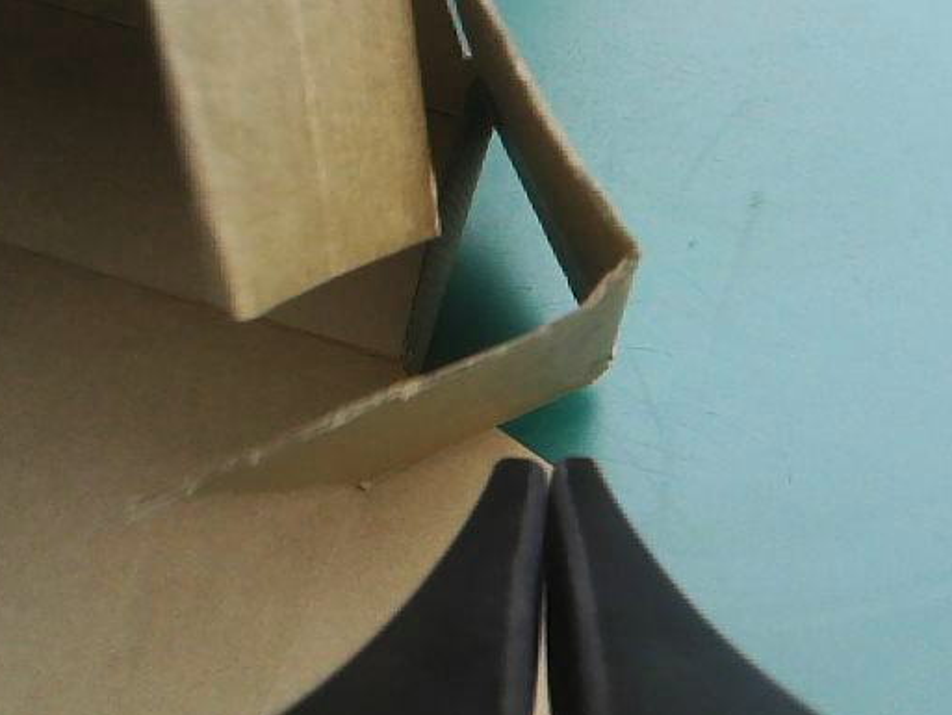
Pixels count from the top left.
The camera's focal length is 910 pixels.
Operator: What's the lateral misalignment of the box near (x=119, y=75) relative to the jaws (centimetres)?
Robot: 18.5 centimetres to the left
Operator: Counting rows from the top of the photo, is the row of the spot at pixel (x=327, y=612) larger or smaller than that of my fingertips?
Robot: larger
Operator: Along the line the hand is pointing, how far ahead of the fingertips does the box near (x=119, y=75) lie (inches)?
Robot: 12.1 inches
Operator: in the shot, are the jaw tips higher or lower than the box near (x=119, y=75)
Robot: lower
